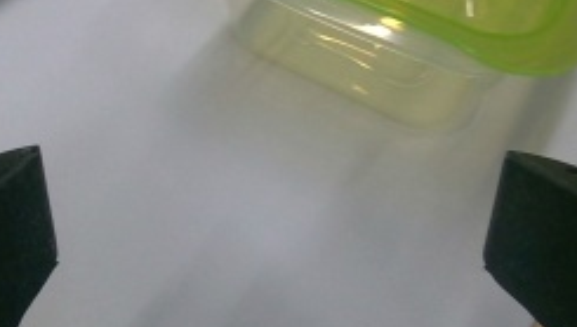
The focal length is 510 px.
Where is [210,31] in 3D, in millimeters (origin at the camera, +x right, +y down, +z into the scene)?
(-29, -48, 188)

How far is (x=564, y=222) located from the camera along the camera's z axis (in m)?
0.084

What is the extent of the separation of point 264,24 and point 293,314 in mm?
108

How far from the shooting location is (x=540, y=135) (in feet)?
0.572

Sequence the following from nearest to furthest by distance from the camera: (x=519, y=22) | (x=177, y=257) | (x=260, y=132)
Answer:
(x=177, y=257) < (x=260, y=132) < (x=519, y=22)

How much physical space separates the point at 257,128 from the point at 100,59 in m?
0.063

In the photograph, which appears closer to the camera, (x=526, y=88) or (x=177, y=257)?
(x=177, y=257)

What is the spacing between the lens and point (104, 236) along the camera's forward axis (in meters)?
0.143

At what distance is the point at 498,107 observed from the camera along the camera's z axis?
179mm

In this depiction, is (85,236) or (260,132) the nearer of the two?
(85,236)

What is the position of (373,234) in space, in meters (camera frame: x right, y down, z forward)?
(0.024, 0.021, 0.151)

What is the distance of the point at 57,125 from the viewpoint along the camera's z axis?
0.161 metres

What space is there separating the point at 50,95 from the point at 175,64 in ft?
0.144

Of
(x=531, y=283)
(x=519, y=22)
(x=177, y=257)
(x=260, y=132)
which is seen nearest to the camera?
(x=531, y=283)

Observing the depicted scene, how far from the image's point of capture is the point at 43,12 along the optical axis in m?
0.188

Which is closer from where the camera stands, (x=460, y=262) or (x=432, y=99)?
(x=460, y=262)

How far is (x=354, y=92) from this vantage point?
0.584 ft

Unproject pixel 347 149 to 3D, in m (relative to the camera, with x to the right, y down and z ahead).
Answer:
(0.018, -0.004, 0.165)

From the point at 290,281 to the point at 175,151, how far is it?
55mm

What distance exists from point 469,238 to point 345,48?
0.079 m

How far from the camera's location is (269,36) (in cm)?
18.9

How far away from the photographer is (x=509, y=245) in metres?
0.097
